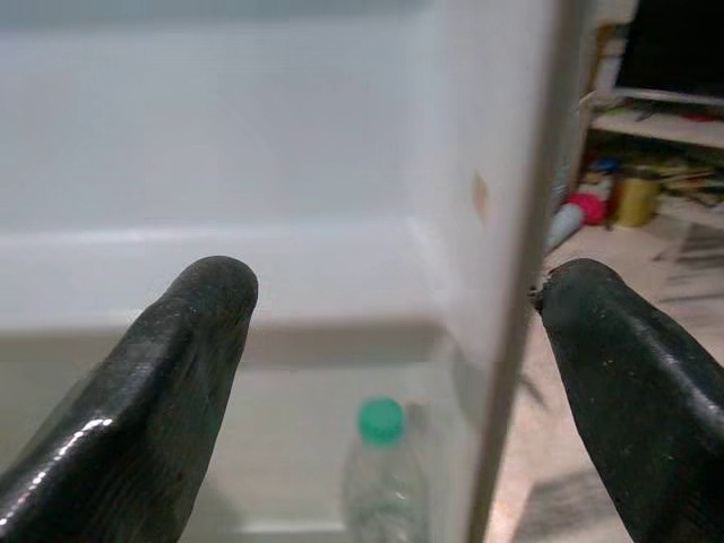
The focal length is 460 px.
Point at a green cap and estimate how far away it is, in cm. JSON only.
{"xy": [380, 419], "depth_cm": 26.9}
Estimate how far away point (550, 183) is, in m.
0.13
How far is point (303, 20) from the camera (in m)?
0.17
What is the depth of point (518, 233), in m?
0.14
